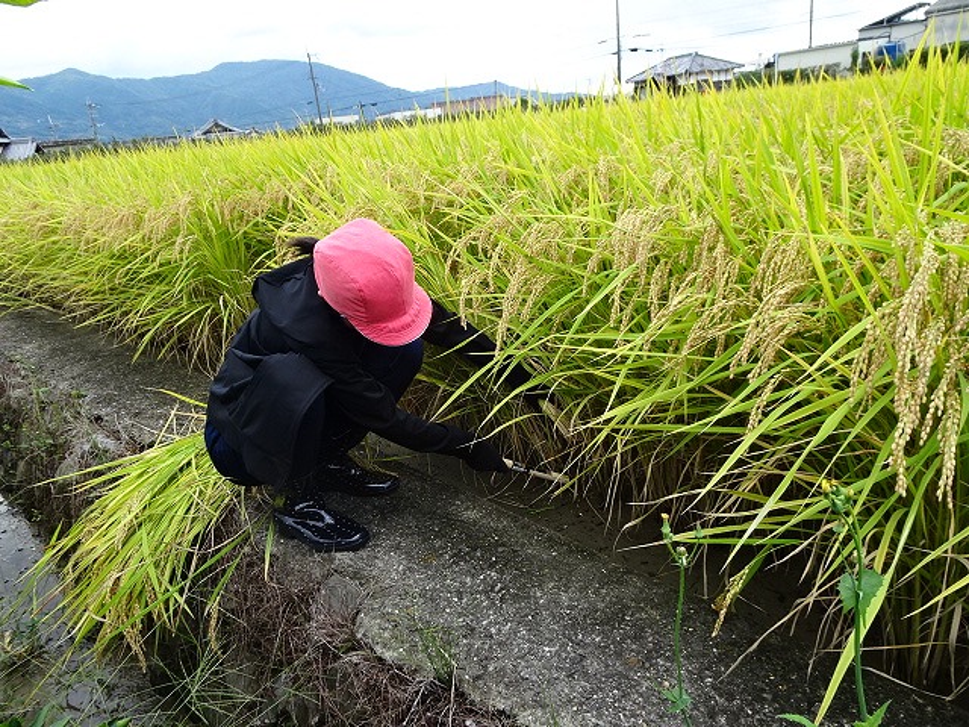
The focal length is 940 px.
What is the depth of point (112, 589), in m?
2.008
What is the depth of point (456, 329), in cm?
195.0
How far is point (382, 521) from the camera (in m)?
1.980
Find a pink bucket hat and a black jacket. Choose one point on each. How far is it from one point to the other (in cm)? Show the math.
Pink bucket hat: pixel (371, 282), depth ≈ 170.6 cm
Black jacket: pixel (317, 368), depth ≈ 177.4 cm
Gap across the image ≈ 19.3 cm
Depth gap = 177.4 - 170.6 = 6.8 cm
Distance = √(gap across the image² + depth gap²) = √(19.3² + 6.8²) = 20.5 cm
